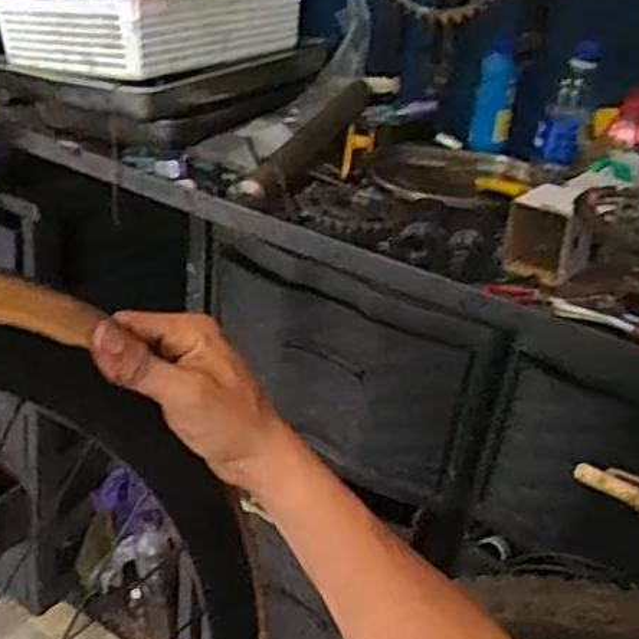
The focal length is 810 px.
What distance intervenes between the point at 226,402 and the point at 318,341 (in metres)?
0.41

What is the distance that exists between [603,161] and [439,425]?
0.33 m

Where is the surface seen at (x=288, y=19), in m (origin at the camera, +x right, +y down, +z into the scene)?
(-0.041, -0.392, 1.074)

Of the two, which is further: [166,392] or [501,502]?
[501,502]

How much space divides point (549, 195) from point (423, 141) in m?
0.38

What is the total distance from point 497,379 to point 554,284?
10.9cm

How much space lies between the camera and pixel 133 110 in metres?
0.85

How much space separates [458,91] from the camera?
106.1 cm

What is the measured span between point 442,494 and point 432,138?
1.639 feet

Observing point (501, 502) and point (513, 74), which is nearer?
point (501, 502)

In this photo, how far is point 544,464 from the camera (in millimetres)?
777

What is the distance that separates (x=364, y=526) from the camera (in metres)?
0.46

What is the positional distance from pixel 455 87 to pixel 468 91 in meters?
0.02

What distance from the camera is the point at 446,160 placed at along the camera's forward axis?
1081 mm

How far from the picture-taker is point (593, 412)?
2.442 feet

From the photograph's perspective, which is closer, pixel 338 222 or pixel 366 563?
pixel 366 563

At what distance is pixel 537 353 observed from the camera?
739 millimetres

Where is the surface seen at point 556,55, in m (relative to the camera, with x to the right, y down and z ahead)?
(0.276, -0.307, 0.970)

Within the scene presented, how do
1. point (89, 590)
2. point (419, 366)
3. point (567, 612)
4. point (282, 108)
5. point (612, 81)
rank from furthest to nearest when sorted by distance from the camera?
point (89, 590) > point (282, 108) > point (612, 81) > point (419, 366) > point (567, 612)

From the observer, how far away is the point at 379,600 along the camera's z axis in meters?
0.44

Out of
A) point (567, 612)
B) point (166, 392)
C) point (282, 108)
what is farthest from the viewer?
point (282, 108)

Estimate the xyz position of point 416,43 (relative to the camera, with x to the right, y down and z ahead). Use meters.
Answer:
(0.126, -0.358, 1.076)

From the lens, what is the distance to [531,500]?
79.8cm
